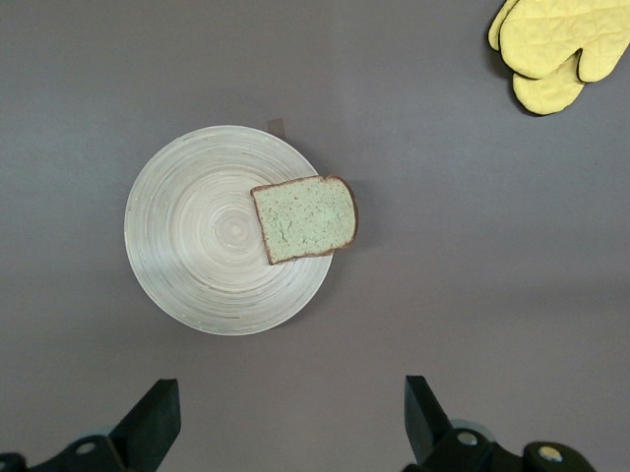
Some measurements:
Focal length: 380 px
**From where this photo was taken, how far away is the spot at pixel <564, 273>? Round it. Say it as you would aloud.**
fifty-nine centimetres

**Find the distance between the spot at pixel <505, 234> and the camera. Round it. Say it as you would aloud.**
fifty-eight centimetres

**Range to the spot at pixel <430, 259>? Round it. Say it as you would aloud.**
fifty-nine centimetres

